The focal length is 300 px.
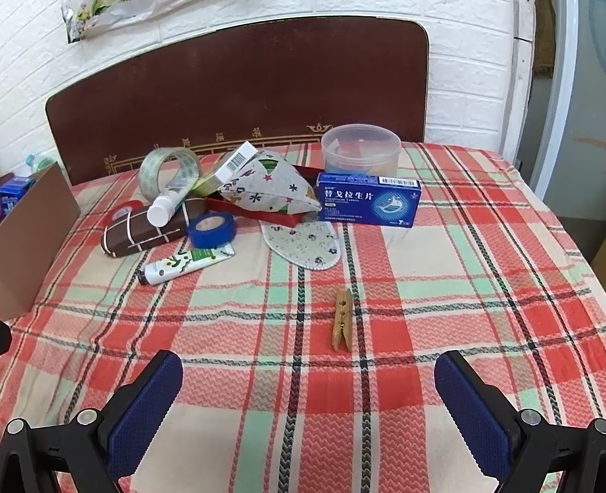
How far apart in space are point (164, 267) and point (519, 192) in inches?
20.45

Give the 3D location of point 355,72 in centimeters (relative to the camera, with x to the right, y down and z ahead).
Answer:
(9.3, -32.1, 48.1)

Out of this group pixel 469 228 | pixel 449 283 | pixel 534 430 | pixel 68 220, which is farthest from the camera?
pixel 68 220

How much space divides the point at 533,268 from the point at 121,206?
0.597 metres

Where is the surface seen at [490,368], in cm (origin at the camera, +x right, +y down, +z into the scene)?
(15.3, 9.8, 19.6)

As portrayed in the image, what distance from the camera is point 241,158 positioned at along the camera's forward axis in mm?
368

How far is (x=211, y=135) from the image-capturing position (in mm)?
575

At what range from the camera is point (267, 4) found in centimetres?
42.2

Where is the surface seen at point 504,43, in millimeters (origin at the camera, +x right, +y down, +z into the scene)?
(418, -437, 418)

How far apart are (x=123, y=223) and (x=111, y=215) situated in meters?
0.128

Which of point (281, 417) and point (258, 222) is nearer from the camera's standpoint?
point (281, 417)

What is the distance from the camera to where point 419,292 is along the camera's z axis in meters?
0.277

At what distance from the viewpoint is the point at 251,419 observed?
7.45 inches

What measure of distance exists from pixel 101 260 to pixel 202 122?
1.139 feet

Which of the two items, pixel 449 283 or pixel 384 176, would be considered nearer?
pixel 449 283

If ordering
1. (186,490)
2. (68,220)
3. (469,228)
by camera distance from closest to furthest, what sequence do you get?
(186,490)
(469,228)
(68,220)

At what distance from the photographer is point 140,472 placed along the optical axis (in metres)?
0.151

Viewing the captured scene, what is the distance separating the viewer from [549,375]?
17.3 centimetres

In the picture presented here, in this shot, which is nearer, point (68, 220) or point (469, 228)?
point (469, 228)

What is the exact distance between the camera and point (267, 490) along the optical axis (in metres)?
0.145

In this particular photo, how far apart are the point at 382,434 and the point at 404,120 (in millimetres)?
544

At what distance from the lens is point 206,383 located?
21.6 cm

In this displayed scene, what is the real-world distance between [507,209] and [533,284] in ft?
0.473
